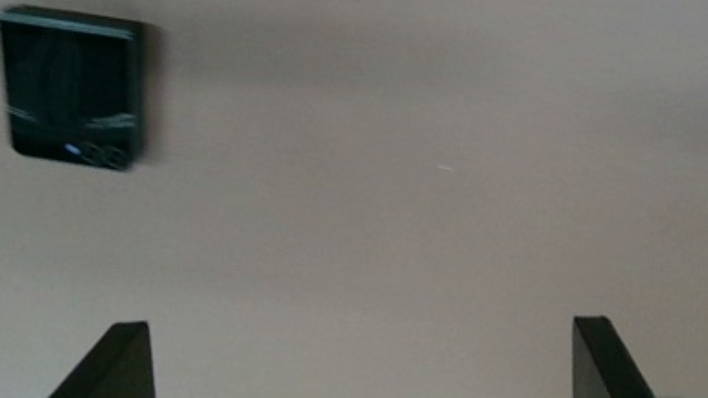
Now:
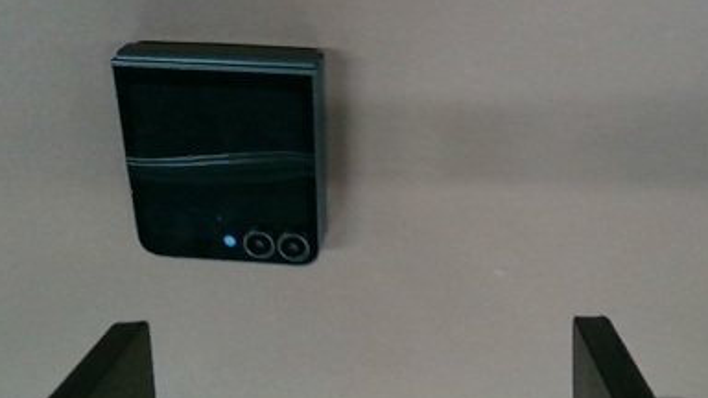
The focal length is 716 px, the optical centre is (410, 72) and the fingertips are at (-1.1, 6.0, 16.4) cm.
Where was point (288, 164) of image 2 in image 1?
[112, 99]
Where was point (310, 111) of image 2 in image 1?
[125, 64]
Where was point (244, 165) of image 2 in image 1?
[84, 98]
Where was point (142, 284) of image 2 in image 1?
[14, 178]
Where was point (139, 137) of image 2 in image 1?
[15, 71]
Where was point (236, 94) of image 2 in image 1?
[80, 48]
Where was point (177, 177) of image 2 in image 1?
[39, 101]
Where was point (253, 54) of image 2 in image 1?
[95, 22]
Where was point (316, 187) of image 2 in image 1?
[132, 118]
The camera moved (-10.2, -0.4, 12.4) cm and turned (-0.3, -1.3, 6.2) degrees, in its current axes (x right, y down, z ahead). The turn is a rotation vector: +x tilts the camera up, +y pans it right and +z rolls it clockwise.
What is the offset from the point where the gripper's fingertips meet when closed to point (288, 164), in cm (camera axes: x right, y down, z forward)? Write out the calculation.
Same point in image 1: (112, 99)
Lens distortion: small
Without the rotation = (112, 99) rotated by (0.3, 1.3, -6.2) degrees = (135, 126)
Shift in x = 135 - 288 = -153 px
Pixels from centre = 135 - 410 = -275 px
Depth = (focal length * move right - pixels from centre * move ahead) / shift = (716 * (-10.2) - (-275) * 12.4) / (-153) = (-7303.2 - (-3410)) / (-153) = -3893.2 / (-153) = 25.4 cm
Right of the camera = (x - centre x) * depth / focal length = (288 - 410) * 25.4 / 716 = -4.3 cm
Down from the camera = (y - centre y) * depth / focal length = (164 - 72) * 25.4 / 716 = 3.3 cm
Offset = (right, down, depth) - fingertips = (-4.3, 3.3, 25.4) - (-1.1, 6.0, 16.4) = (-3.2, -2.7, 9.0) cm
Between the fingers? no
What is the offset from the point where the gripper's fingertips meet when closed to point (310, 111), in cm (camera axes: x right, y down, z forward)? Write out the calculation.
Same point in image 1: (125, 64)
Lens distortion: small
Without the rotation = (125, 64) rotated by (0.3, 1.3, -6.2) degrees = (144, 90)
Shift in x = 144 - 310 = -166 px
Pixels from centre = 144 - 410 = -266 px
Depth = (focal length * move right - pixels from centre * move ahead) / shift = (716 * (-10.2) - (-266) * 12.4) / (-166) = (-7303.2 - (-3298.4)) / (-166) = -4004.8 / (-166) = 24.1 cm
Right of the camera = (x - centre x) * depth / focal length = (310 - 410) * 24.1 / 716 = -3.4 cm
Down from the camera = (y - centre y) * depth / focal length = (111 - 72) * 24.1 / 716 = 1.3 cm
Offset = (right, down, depth) - fingertips = (-3.4, 1.3, 24.1) - (-1.1, 6.0, 16.4) = (-2.3, -4.7, 7.7) cm
Between the fingers? no
